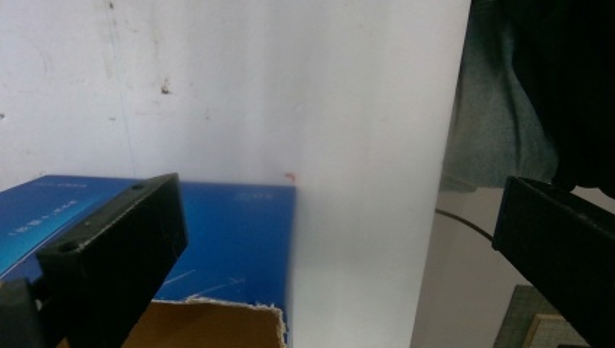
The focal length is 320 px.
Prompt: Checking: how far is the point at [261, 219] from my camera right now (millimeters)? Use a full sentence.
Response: The distance between the lens and the point at [261, 219] is 241 millimeters.

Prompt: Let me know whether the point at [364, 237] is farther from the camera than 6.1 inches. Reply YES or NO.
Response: YES

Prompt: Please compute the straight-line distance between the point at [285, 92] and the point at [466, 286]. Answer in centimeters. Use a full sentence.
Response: The distance of the point at [285, 92] from the point at [466, 286] is about 116.3 centimeters.

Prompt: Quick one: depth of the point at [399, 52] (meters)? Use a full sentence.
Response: The point at [399, 52] has a depth from the camera of 0.265 meters.

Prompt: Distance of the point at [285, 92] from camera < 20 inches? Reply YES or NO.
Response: YES

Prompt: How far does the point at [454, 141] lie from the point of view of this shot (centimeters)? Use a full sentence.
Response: The point at [454, 141] lies at roughly 37.8 centimeters from the camera.

